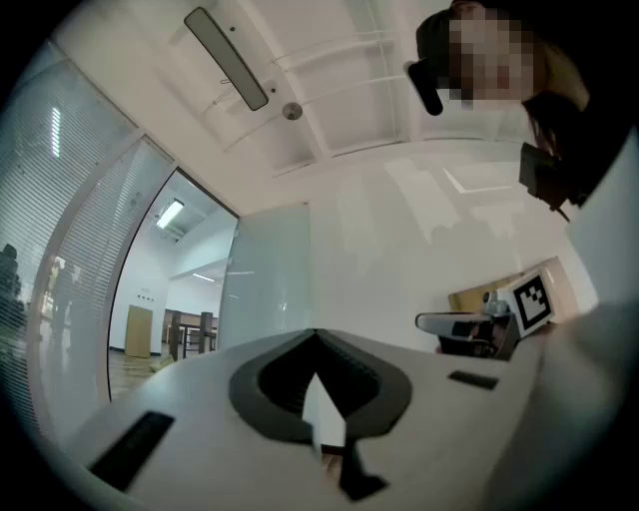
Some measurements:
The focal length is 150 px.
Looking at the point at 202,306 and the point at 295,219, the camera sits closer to the point at 295,219.
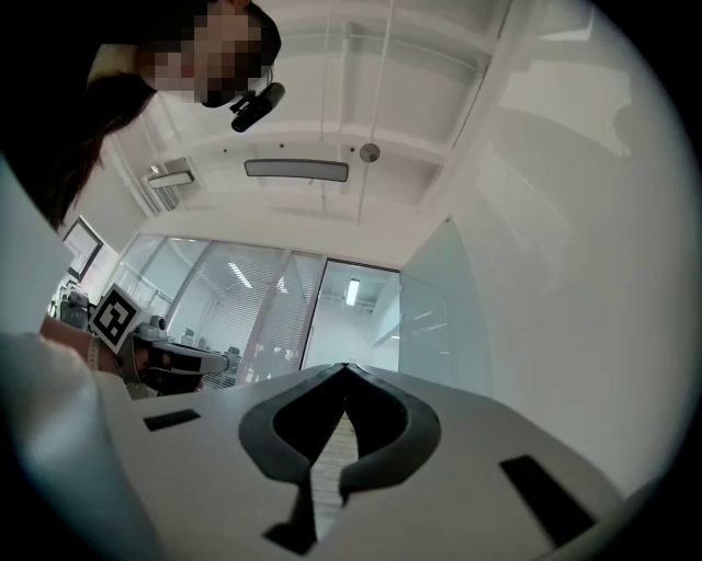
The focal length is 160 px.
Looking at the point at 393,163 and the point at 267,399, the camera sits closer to the point at 267,399.
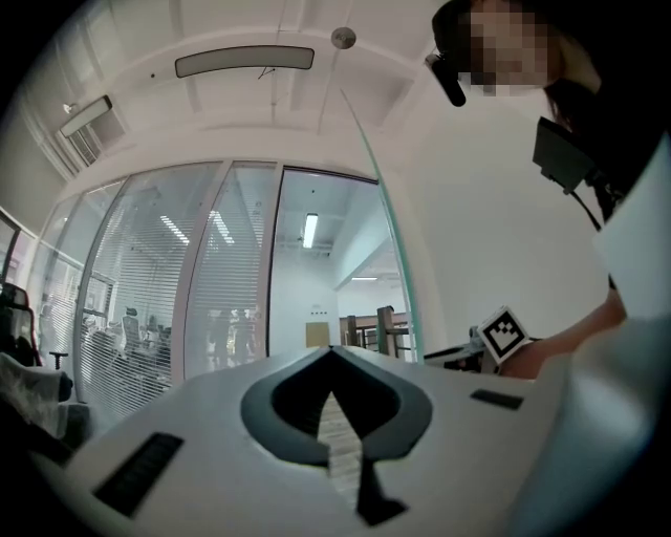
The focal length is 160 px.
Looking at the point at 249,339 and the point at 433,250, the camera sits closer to the point at 249,339.
